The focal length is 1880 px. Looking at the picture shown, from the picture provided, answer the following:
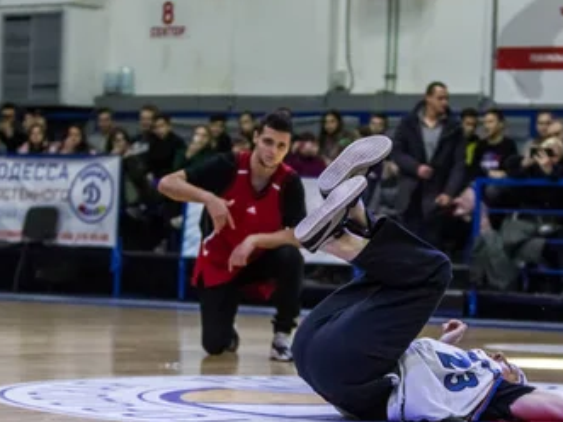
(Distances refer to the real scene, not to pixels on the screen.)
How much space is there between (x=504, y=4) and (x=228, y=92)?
431 centimetres

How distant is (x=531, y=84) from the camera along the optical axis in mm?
20008

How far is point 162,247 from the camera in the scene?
65.4ft

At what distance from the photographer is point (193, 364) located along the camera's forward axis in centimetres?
1081

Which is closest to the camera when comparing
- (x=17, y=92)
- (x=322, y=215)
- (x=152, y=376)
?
(x=322, y=215)

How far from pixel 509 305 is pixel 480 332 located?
8.78ft

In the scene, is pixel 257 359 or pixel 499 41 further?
pixel 499 41

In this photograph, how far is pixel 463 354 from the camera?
299 inches

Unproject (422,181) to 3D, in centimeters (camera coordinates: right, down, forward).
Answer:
(134, -28, 1778)

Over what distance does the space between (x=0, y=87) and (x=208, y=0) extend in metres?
3.33

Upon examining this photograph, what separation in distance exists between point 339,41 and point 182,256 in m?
4.21

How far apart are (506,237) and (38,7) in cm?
873

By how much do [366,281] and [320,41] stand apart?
47.9ft

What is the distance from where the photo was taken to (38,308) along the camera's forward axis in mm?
17199

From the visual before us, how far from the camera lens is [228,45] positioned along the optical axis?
2322cm

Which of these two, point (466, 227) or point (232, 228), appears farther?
point (466, 227)

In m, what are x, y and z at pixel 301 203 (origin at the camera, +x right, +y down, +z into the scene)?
(0.13, -0.05, 11.48)

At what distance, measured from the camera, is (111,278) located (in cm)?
2077

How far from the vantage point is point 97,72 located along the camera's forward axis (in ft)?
79.4

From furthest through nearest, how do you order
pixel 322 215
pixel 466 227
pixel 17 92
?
pixel 17 92
pixel 466 227
pixel 322 215

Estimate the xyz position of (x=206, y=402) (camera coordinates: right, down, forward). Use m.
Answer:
(-0.34, 0.86, 8.40)

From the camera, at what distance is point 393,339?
747 cm
